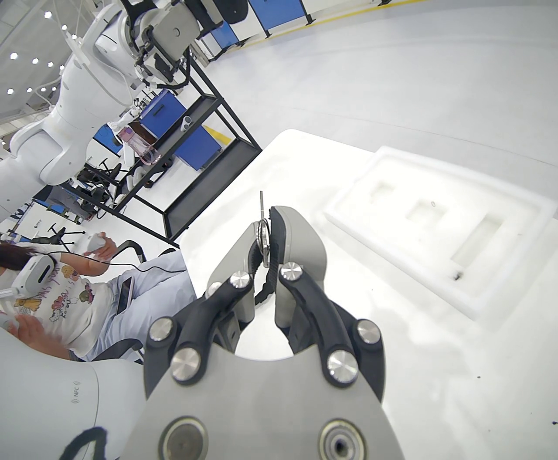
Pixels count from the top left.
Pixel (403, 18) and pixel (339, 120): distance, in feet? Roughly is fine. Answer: Just about 5 feet.
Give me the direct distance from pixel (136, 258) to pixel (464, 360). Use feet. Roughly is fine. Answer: Estimated: 8 feet.
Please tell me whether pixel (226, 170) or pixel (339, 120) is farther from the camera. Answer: Pixel (339, 120) is further away.
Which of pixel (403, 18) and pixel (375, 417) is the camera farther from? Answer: The more distant is pixel (403, 18).
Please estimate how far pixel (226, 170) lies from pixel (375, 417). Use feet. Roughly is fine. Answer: About 4 feet, straight-line.
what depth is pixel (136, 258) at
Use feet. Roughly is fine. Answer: I'd say 7 feet.
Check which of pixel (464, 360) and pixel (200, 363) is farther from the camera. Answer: Pixel (464, 360) lies farther out.
